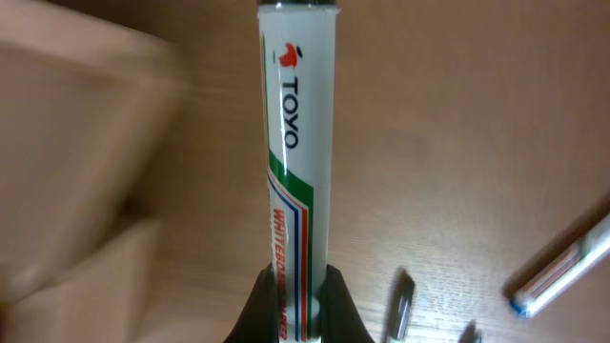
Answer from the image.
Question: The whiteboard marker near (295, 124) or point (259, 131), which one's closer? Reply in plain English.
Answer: The nearer one is the whiteboard marker near (295, 124).

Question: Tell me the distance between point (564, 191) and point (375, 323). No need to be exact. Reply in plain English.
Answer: It's about 17 centimeters.

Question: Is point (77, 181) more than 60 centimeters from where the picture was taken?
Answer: No

